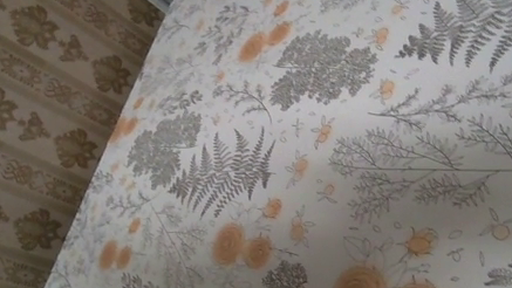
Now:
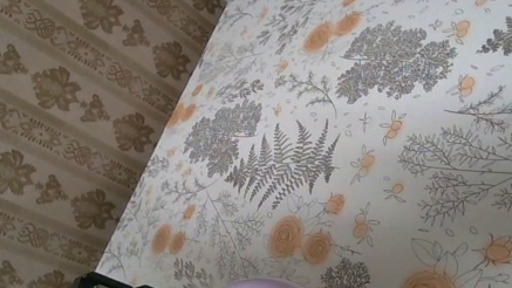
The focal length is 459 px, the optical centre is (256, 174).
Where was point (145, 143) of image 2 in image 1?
[89, 159]
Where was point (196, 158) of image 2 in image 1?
[139, 171]
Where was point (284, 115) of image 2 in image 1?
[222, 124]
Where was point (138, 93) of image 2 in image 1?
[79, 108]
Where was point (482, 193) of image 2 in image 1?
[403, 190]
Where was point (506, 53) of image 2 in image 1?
[420, 57]
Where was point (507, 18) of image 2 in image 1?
[420, 25]
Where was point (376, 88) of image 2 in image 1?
[307, 94]
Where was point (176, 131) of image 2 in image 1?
[119, 145]
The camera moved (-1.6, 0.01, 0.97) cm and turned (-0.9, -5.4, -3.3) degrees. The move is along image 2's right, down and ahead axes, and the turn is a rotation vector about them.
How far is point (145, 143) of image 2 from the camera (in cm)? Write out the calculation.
Same point in image 1: (89, 159)
Lens distortion: small
Corrected for the turn = (89, 159) rotated by (0.9, 5.4, 3.3) degrees = (138, 144)
Shift in x = 138 - 145 = -7 px, too small to triangulate
Estimated depth ≈ 78.0 cm
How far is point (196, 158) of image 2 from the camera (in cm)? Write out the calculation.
Same point in image 1: (139, 171)
Lens distortion: small
Corrected for the turn = (139, 171) rotated by (0.9, 5.4, 3.3) degrees = (185, 159)
Shift in x = 185 - 196 = -11 px
Pixels from centre = 185 - 256 = -71 px
Depth = (focal length · move right - pixels from centre · move ahead) / shift = (459 · (-1.6) - (-71) · 0.97) / (-11) = (-734.4 - (-68.87)) / (-11) = -665.53 / (-11) = 60.5 cm
